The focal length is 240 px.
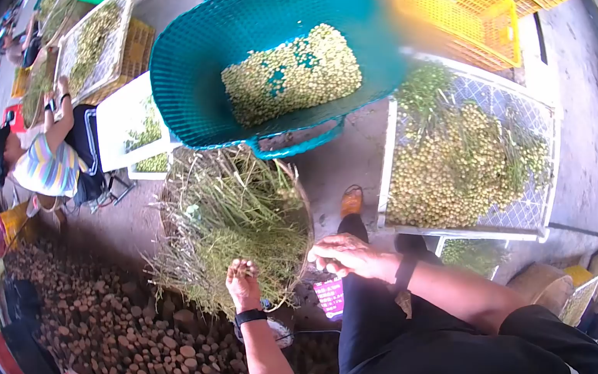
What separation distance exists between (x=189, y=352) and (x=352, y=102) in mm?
1388

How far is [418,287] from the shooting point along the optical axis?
0.31m

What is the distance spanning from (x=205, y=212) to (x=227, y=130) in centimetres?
36.8

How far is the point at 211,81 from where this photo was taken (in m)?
0.90

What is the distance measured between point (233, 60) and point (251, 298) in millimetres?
942

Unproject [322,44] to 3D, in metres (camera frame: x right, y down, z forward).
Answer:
(0.093, -0.626, 0.901)

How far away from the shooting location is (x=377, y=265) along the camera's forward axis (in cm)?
34.7

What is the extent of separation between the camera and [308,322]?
1.09 metres

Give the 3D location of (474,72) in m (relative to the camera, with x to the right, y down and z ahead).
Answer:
(0.590, -0.405, 0.576)

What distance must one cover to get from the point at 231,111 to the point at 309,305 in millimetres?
1039

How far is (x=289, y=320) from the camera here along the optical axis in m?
0.94

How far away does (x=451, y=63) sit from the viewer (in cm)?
58.0

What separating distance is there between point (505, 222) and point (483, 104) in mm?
453

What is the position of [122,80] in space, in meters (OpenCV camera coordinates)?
(-0.922, -0.559, 0.886)

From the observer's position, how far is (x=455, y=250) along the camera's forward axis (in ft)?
2.94

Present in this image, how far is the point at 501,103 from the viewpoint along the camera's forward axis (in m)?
0.58

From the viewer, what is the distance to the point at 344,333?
47.8 cm
